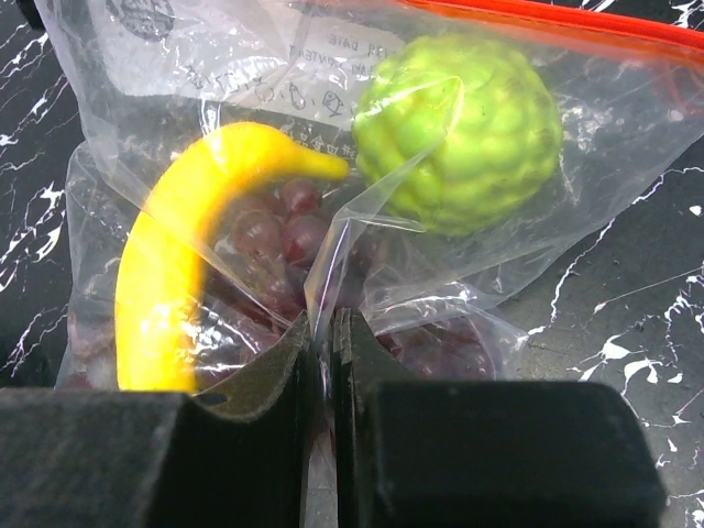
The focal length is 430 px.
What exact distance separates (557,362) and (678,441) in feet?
0.170

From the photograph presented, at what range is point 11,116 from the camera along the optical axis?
0.347m

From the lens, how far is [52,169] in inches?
12.43

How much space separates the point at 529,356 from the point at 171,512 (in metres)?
0.185

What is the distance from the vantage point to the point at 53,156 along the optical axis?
0.319 m

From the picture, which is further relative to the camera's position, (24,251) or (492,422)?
(24,251)

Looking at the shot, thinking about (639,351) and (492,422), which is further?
(639,351)

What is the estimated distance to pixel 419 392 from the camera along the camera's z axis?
34 mm

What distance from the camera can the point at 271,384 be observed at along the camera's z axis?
8.1 cm

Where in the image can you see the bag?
(275, 66)

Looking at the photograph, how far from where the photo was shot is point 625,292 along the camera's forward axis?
0.190 meters

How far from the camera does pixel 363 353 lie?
9.8cm

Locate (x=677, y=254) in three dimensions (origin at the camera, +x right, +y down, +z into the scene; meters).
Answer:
(0.143, -0.006, 0.188)

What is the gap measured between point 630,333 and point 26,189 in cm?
39.6

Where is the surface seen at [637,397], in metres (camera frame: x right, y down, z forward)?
(0.118, 0.054, 0.178)

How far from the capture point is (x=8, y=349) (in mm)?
281

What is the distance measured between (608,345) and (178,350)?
177 millimetres

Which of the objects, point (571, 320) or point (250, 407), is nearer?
point (250, 407)
